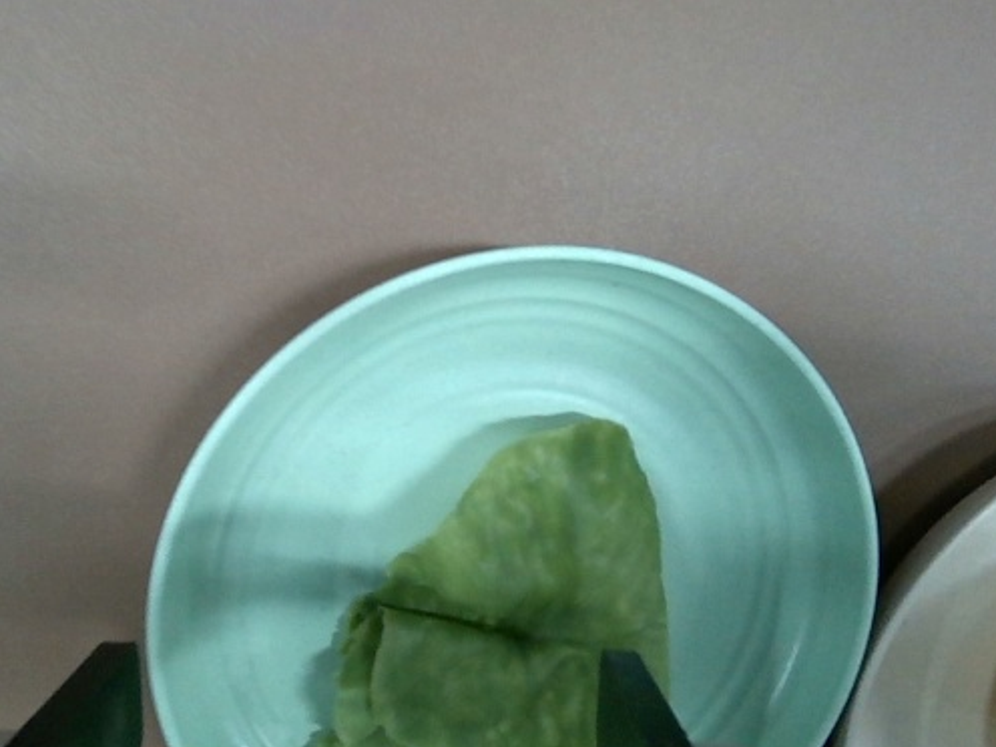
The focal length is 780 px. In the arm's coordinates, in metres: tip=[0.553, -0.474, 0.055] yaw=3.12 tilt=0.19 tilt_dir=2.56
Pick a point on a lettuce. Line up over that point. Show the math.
Lettuce: at (478, 643)
Where the gripper would land: (352, 584)
Error right in the image ~ 0.032 m
Error up in the image ~ -0.012 m
Image right, in the arm's axes = (cos(yaw), sin(yaw)) = (cos(3.12), sin(3.12)) = (-1.000, 0.022)
Image up, in the arm's axes = (-sin(yaw), cos(yaw)) = (-0.022, -1.000)
Move = error right * image right + error up * image up = 0.032 * (-1.000, 0.022) + (-0.012) * (-0.022, -1.000) = (-0.032, 0.013) m
Target = tip + move = (0.553, -0.474) + (-0.032, 0.013) = (0.521, -0.461) m
Distance to move = sqrt((-0.032)**2 + 0.013**2) = 0.035 m
Lined up already (within 0.02 m)? 0.035 >= 0.02, so no
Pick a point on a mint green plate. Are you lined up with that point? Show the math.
Mint green plate: at (340, 454)
Where the gripper would land: (352, 584)
Error right in the image ~ -0.002 m
Error up in the image ~ 0.039 m
Image right, in the arm's axes = (cos(yaw), sin(yaw)) = (cos(3.12), sin(3.12)) = (-1.000, 0.022)
Image up, in the arm's axes = (-sin(yaw), cos(yaw)) = (-0.022, -1.000)
Move = error right * image right + error up * image up = -0.002 * (-1.000, 0.022) + 0.039 * (-0.022, -1.000) = (0.001, -0.039) m
Target = tip + move = (0.553, -0.474) + (0.001, -0.039) = (0.554, -0.513) m
Distance to move = sqrt(0.001**2 + (-0.039)**2) = 0.039 m
Lined up (within 0.02 m)? 0.039 >= 0.02, so no
